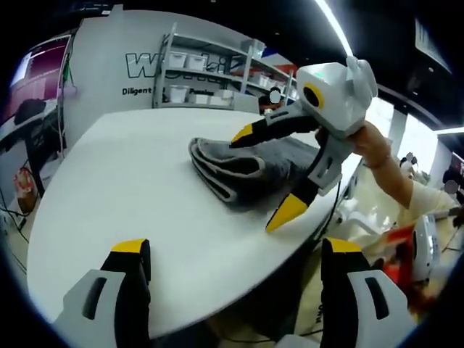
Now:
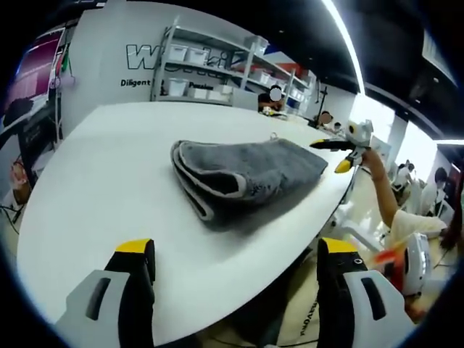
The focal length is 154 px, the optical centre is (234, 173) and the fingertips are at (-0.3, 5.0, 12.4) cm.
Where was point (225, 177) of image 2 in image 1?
[245, 160]
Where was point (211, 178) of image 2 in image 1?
[232, 164]
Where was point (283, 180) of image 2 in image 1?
[292, 166]
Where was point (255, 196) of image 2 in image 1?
[273, 176]
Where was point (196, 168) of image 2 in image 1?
[215, 158]
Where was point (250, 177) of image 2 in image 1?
[267, 160]
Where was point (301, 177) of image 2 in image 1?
[307, 166]
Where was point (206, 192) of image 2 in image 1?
[228, 176]
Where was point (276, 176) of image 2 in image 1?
[287, 162]
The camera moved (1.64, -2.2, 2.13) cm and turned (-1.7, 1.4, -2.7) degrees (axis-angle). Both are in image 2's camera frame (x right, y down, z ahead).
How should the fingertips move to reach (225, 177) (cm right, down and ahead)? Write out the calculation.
Same point in image 1: (245, 160)
Lens distortion: small
Corrected for the turn = (245, 160) rotated by (1.7, -1.4, 2.7) degrees = (242, 156)
Disparity in y = 156 − 177 = -21 px
Pixels from centre = 156 − 173 = -17 px
Depth = (focal length × move down − pixels from centre × move ahead) / disparity = (154 × (-2.2) − (-17) × 2.13) / (-21) = (-338.8 − (-36.21)) / (-21) = -302.59 / (-21) = 14.4 cm
Right of the camera = (x − centre x) × depth / focal length = (225 − 234) × 14.4 / 154 = -0.8 cm
Down from the camera = (y − centre y) × depth / focal length = (177 − 173) × 14.4 / 154 = 0.4 cm
Offset = (right, down, depth) − fingertips = (-0.8, 0.4, 14.4) − (-0.3, 5.0, 12.4) = (-0.5, -4.6, 2.0) cm
Would the fingertips close on that exact spot? no
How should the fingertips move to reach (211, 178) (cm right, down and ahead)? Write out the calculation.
Same point in image 1: (232, 164)
Lens distortion: small
Corrected for the turn = (232, 164) rotated by (1.7, -1.4, 2.7) degrees = (229, 159)
Disparity in y = 159 − 178 = -19 px
Pixels from centre = 159 − 173 = -14 px
Depth = (focal length × move down − pixels from centre × move ahead) / disparity = (154 × (-2.2) − (-14) × 2.13) / (-19) = (-338.8 − (-29.82)) / (-19) = -308.98 / (-19) = 16.3 cm
Right of the camera = (x − centre x) × depth / focal length = (211 − 234) × 16.3 / 154 = -2.4 cm
Down from the camera = (y − centre y) × depth / focal length = (178 − 173) × 16.3 / 154 = 0.5 cm
Offset = (right, down, depth) − fingertips = (-2.4, 0.5, 16.3) − (-0.3, 5.0, 12.4) = (-2.1, -4.5, 3.9) cm
Would the fingertips close on that exact spot? no
